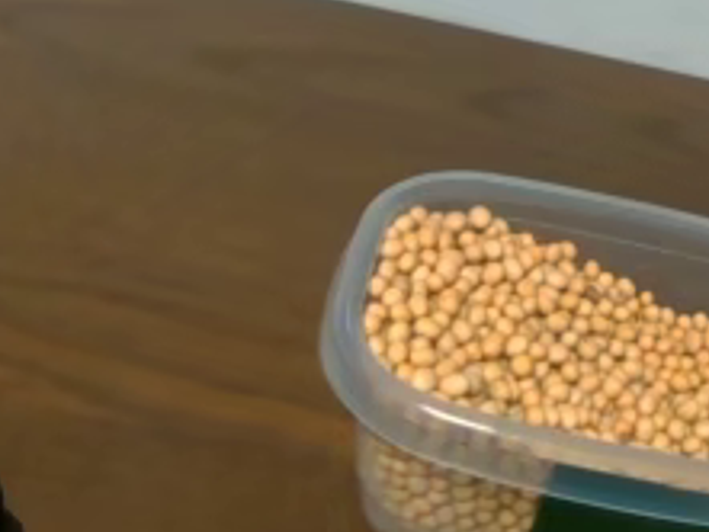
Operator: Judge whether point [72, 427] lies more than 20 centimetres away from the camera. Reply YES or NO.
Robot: YES
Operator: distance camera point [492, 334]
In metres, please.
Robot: 0.282
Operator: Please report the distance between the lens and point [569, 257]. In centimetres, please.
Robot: 31.6
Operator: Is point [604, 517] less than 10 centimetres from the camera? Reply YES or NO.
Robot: NO
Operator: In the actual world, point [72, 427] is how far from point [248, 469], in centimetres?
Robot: 5.3
